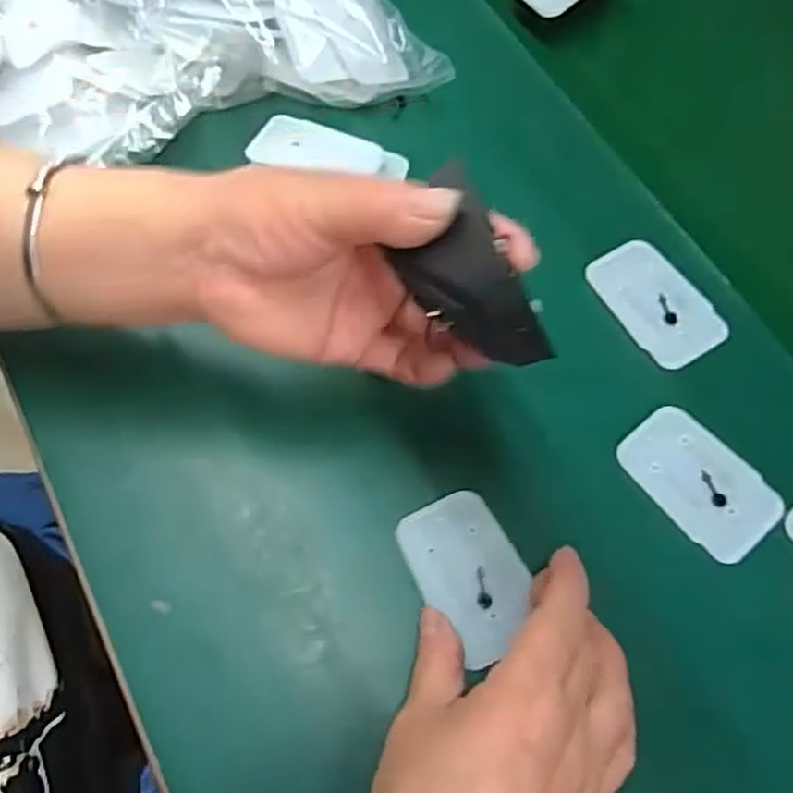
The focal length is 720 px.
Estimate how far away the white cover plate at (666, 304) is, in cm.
37.3
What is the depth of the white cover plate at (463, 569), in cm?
31.6
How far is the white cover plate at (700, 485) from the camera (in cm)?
33.2
